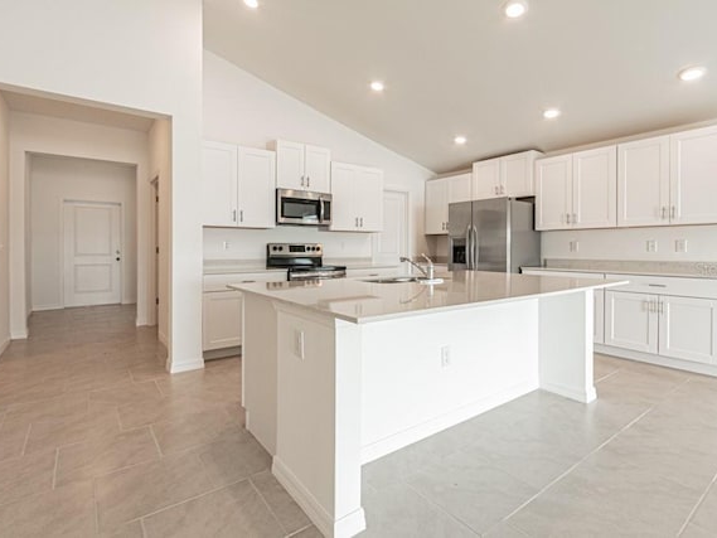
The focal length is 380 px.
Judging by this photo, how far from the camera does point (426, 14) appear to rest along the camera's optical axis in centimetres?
294

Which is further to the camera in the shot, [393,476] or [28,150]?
[28,150]

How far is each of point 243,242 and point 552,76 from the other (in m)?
3.55

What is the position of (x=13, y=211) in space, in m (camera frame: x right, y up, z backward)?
(-3.98, 0.67, -4.49)

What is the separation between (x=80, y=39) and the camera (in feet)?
9.52

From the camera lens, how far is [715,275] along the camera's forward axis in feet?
10.5

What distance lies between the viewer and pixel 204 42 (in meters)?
4.17

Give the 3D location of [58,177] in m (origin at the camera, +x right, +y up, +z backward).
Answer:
(-4.87, 1.49, -6.31)

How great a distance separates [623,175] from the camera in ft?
12.3

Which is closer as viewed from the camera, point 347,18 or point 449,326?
point 449,326

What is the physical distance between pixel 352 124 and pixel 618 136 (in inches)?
123

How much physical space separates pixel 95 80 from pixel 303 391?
298 cm

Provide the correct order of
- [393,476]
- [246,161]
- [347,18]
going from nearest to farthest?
[393,476]
[347,18]
[246,161]

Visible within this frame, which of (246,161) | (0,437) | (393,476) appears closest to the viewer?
(393,476)

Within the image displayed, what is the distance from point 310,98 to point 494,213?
2.66 metres

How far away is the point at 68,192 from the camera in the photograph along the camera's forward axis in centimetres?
640

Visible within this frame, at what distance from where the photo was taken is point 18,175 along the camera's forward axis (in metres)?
4.53

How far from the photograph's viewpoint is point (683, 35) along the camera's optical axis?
2588 mm

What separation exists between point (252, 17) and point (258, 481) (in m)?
3.79

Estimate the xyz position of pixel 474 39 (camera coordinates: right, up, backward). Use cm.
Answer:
(94, 186, -308)

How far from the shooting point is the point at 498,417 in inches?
95.3

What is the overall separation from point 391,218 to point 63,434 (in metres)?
4.59

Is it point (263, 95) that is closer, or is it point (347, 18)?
point (347, 18)
